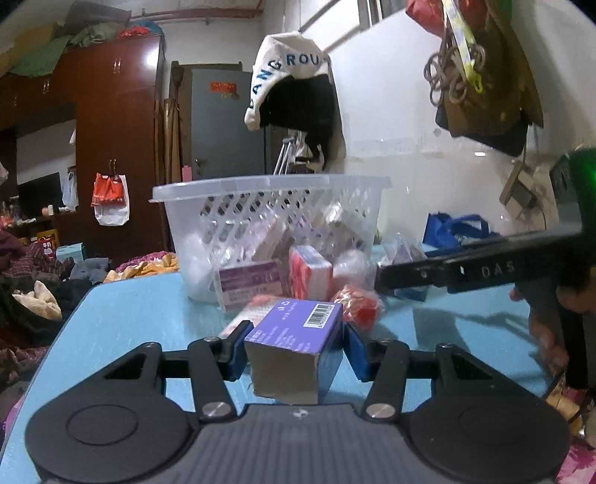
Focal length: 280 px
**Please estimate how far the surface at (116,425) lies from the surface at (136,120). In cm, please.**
259.1

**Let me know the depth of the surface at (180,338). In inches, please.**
8.9

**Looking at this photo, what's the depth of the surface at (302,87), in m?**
1.288

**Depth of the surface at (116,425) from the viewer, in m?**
0.046

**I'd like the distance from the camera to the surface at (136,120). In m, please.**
1.860

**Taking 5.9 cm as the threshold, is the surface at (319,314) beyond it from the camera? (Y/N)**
Y

